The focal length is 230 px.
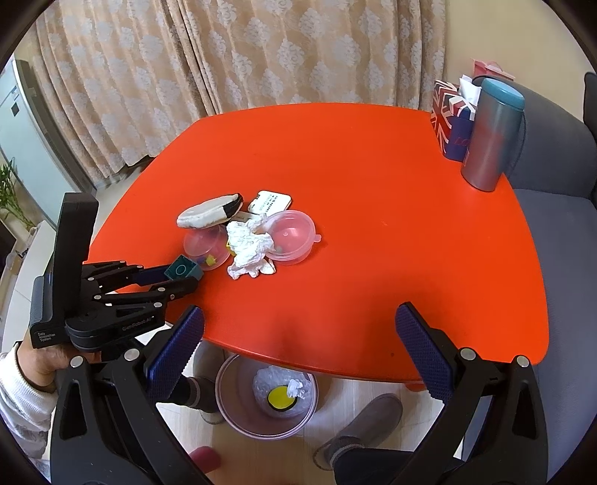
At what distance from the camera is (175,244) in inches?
10.89

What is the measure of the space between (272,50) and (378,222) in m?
1.120

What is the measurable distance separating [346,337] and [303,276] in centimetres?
7.3

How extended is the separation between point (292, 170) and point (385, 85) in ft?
3.437

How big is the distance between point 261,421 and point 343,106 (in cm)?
77.9

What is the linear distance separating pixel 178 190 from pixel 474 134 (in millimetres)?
473

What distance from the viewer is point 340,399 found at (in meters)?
0.506

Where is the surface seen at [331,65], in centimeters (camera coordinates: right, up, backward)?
(16.6, 88.1, -89.2)

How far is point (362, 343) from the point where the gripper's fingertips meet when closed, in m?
0.085

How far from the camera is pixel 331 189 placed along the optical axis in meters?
0.289

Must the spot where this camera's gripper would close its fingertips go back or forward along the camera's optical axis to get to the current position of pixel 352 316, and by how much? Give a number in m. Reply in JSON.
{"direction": "forward", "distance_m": 0.062}

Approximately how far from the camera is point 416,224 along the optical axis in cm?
23.7

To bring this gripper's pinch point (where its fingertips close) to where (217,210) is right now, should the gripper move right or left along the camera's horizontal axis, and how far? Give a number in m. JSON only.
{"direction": "left", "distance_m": 0.084}

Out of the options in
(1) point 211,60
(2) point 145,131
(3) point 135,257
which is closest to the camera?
(3) point 135,257

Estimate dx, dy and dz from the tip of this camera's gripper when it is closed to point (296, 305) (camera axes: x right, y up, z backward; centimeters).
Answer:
(-0.3, -2.2, -7.7)

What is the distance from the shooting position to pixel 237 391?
1.514 ft

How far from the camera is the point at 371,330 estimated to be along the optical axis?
180mm

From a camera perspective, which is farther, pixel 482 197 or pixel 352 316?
pixel 482 197

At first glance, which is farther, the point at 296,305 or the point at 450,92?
the point at 450,92

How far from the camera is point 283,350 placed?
0.182 meters

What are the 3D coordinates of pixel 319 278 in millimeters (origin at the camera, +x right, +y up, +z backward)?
(20, -36, -218)

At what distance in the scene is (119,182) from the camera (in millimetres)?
1509

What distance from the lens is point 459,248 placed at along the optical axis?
0.683 ft

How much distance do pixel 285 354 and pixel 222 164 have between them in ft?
1.063

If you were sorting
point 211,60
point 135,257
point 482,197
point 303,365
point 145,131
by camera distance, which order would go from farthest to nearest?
point 145,131 → point 211,60 → point 135,257 → point 482,197 → point 303,365

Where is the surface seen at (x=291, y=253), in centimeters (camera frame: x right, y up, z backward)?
(-0.6, -1.1, -21.5)
